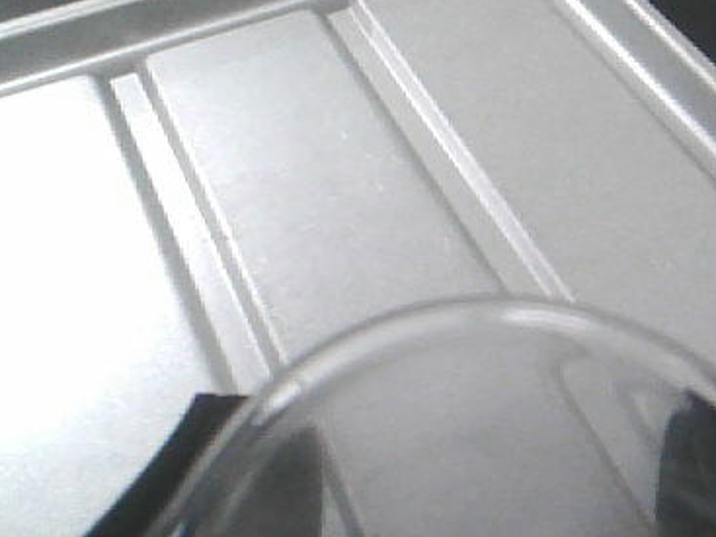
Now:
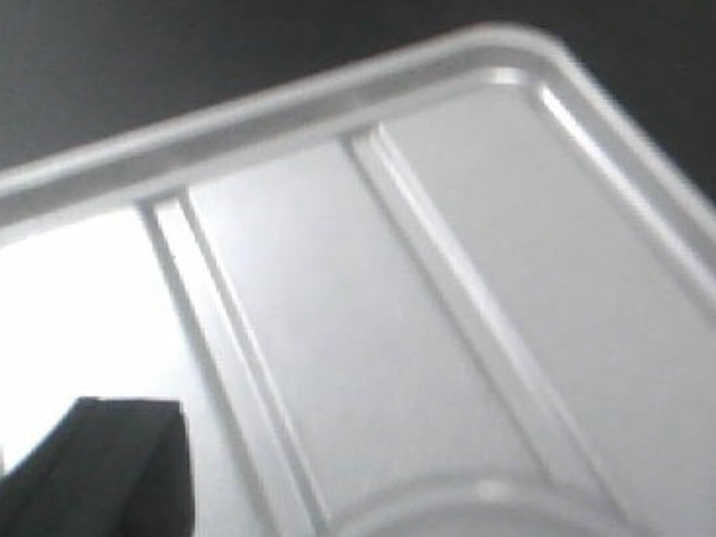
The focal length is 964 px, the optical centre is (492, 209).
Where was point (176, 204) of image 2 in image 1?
[134, 77]
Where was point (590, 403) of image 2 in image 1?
[588, 275]
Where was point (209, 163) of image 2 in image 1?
[171, 35]
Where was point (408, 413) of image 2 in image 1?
[387, 285]
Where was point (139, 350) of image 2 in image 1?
[90, 222]
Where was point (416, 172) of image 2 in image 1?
[398, 44]
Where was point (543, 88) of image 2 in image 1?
out of view
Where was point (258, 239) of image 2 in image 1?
[224, 110]
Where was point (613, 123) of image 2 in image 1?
out of view
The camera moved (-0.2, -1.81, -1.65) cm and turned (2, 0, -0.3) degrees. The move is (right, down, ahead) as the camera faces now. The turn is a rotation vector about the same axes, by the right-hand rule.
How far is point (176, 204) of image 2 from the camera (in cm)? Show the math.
Match in image 1: (134, 77)
Lens distortion: small
With the camera's turn undone = (134, 77) rotated by (-2, 0, 0.3) degrees = (136, 109)
Shift in y = 109 - 204 = -95 px
Pixels from centre = 109 - 209 = -100 px
Depth = (focal length * move down - pixels from centre * move ahead) / shift = (964 * (-1.81) - (-100) * (-1.65)) / (-95) = (-1744.84 - 165) / (-95) = -1909.84 / (-95) = 20.1 cm
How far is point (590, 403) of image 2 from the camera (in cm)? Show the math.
Match in image 1: (588, 275)
Lens distortion: small
With the camera's turn undone = (588, 275) rotated by (-2, 0, 0.3) degrees = (588, 309)
Shift in y = 309 - 403 = -94 px
Pixels from centre = 309 - 209 = 100 px
Depth = (focal length * move down - pixels from centre * move ahead) / shift = (964 * (-1.81) - 100 * (-1.65)) / (-94) = (-1744.84 - (-165)) / (-94) = -1579.84 / (-94) = 16.8 cm
